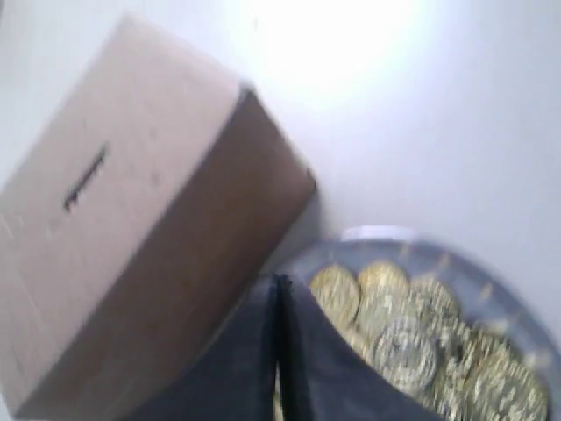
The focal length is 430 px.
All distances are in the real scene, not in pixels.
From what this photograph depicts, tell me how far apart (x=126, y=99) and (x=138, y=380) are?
0.17 m

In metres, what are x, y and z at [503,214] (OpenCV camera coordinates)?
(0.126, 0.013, 0.244)

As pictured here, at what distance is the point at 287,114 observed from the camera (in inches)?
13.29

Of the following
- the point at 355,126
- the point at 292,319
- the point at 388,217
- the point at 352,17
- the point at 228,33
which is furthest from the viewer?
the point at 228,33

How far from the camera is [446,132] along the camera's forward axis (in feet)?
0.90

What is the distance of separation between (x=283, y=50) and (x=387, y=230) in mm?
184

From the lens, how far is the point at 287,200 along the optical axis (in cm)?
28.1

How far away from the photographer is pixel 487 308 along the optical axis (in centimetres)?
22.6

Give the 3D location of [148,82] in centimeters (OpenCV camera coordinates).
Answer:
(-7.6, -6.4, 25.4)

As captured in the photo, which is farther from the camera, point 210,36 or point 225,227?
point 210,36

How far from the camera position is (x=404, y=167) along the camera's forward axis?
0.28m

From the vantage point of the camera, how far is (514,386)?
0.21m

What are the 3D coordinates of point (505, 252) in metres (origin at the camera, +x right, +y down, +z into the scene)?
(0.123, 0.033, 0.237)

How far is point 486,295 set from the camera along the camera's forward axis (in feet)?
0.74

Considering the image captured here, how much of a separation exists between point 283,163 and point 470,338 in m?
0.14

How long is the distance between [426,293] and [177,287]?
13.9cm

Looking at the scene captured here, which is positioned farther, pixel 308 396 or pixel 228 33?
pixel 228 33

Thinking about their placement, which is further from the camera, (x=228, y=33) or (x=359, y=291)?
(x=228, y=33)

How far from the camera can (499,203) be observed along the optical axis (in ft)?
0.81

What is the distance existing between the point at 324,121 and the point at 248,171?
4.05 inches

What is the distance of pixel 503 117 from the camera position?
0.26 metres

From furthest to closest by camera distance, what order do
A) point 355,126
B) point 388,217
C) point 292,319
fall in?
point 355,126 > point 388,217 > point 292,319
